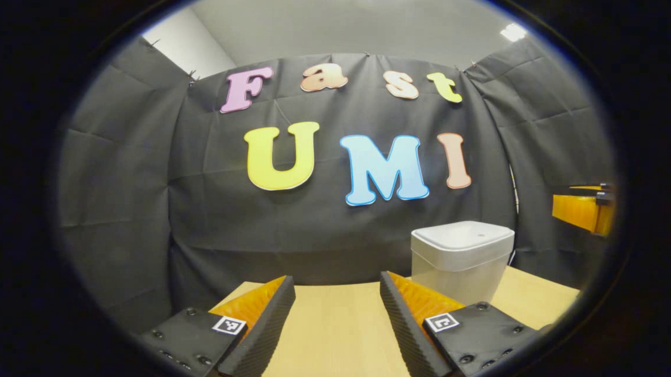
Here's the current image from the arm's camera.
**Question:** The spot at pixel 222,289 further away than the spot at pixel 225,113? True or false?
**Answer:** False.

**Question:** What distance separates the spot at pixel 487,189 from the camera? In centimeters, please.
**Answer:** 73.3 centimeters.

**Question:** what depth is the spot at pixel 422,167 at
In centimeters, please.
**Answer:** 72.6 centimeters.

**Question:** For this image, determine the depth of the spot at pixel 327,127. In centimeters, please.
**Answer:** 74.0 centimeters.

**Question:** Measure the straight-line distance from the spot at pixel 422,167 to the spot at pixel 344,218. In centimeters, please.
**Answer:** 40.6 centimeters.

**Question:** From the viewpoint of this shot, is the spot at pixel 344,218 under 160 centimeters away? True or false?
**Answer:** True.

